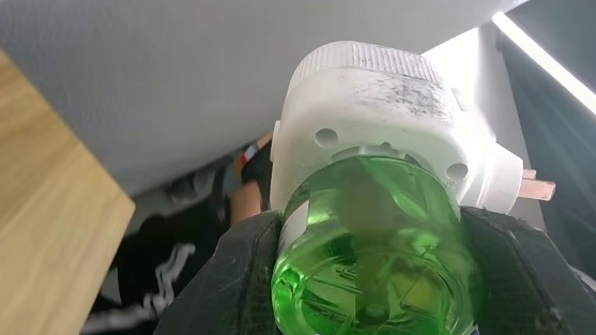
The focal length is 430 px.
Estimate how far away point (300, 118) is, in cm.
10.3
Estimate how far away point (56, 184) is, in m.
0.429
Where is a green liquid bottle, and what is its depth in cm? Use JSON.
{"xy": [377, 280], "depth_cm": 7.9}
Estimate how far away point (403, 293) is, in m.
0.080
